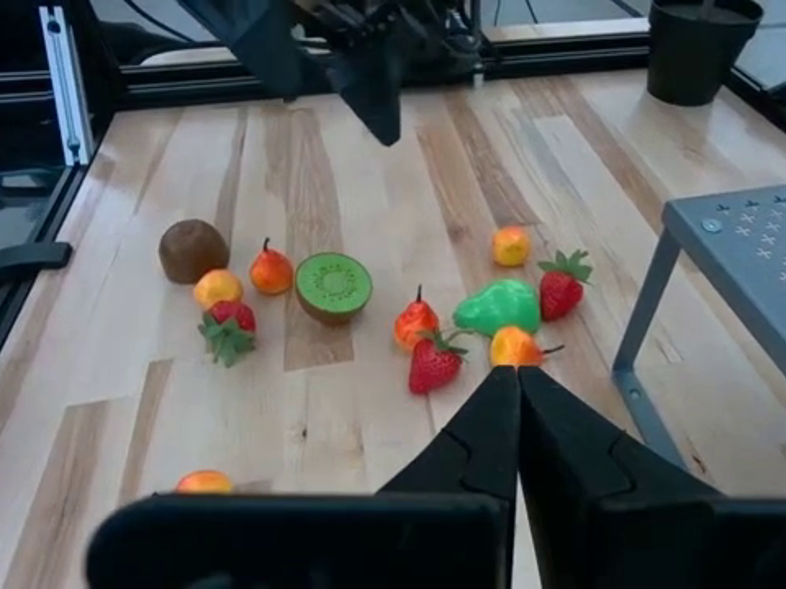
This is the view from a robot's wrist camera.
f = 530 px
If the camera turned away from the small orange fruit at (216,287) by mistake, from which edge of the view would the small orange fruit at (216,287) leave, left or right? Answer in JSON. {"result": "left"}
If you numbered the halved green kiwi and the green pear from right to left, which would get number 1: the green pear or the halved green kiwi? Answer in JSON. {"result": "the green pear"}
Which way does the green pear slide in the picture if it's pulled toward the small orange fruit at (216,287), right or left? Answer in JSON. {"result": "left"}
